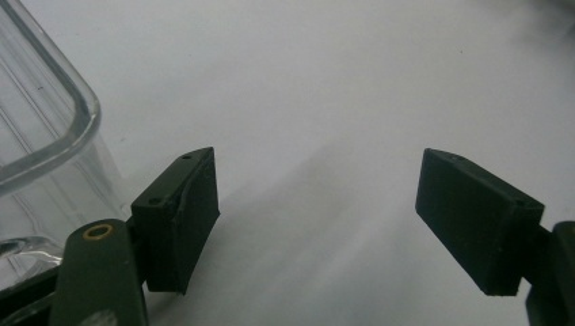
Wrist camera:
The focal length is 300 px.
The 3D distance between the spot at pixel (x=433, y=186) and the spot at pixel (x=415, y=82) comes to 11.9 cm.
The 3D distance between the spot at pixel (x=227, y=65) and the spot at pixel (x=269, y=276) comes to 10.8 cm.
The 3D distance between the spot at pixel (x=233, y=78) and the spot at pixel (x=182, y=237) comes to 10.7 cm.
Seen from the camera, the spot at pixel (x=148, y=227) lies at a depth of 6.3 cm.
